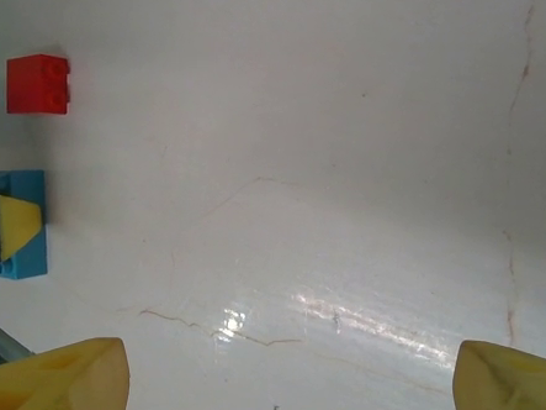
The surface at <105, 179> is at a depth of 25.7 centimetres.
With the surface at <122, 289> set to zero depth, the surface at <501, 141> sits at -11.3 centimetres.
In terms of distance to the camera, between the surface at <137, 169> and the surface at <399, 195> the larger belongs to the surface at <137, 169>.
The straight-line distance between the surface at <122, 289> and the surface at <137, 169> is 6.3 centimetres.
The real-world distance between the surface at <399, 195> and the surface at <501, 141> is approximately 3.6 centimetres.
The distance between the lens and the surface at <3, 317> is 33.6 centimetres.
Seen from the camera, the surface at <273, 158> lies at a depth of 19.2 centimetres.
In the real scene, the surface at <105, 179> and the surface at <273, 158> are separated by 11.0 centimetres, point to point.
